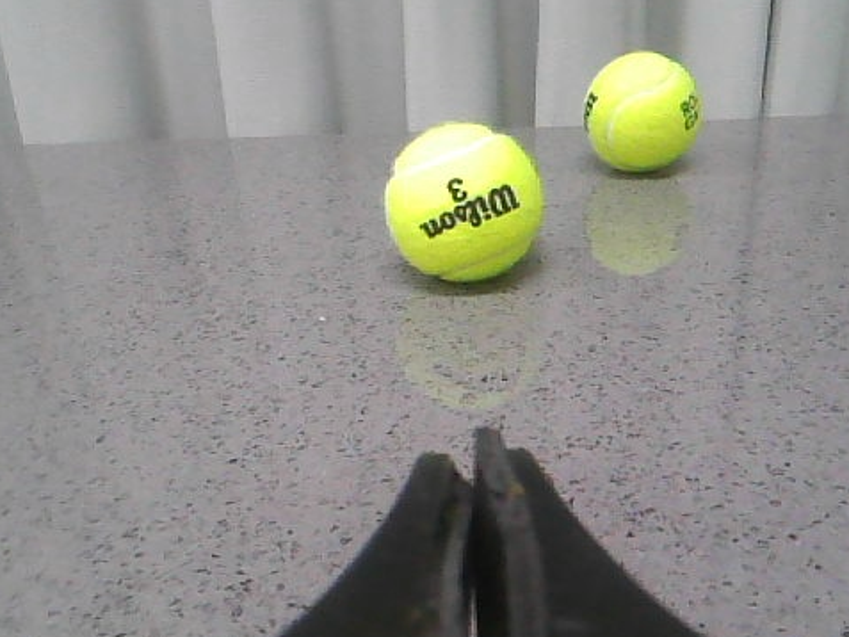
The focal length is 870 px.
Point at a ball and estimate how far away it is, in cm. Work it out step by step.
Pixel: (465, 189)
Edge pixels: (463, 123), (463, 282)
Size in pixels = 282 - 123 = 159 px
Actual size ≈ 6.8 cm
Distance from the camera = focal length · actual size / size in pixels = 870 · 6.8 / 159 = 37.2 cm
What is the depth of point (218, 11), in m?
0.631
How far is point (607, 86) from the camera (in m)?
0.509
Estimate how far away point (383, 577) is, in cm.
8.6
